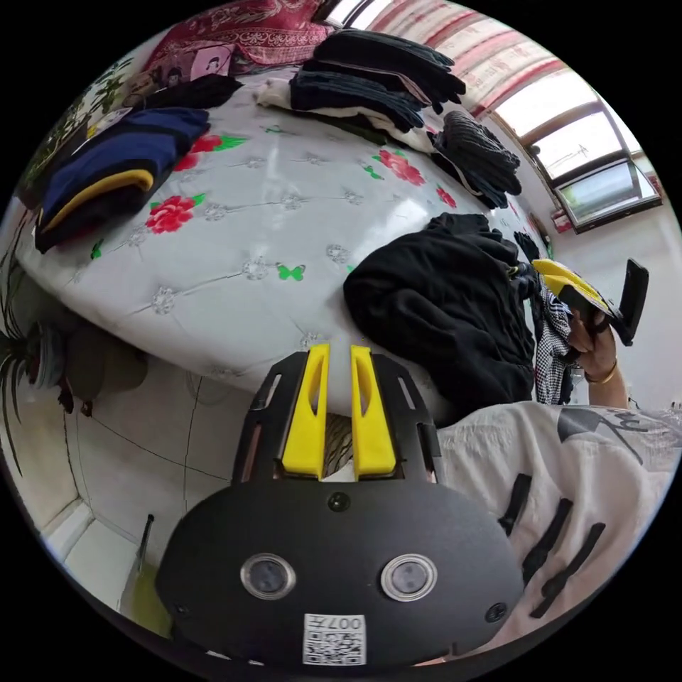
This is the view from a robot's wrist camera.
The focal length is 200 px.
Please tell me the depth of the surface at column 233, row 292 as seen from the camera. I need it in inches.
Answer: 9.8
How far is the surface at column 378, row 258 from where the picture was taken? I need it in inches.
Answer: 12.6
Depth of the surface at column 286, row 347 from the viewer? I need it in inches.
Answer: 10.6
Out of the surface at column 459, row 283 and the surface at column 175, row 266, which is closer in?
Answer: surface at column 175, row 266
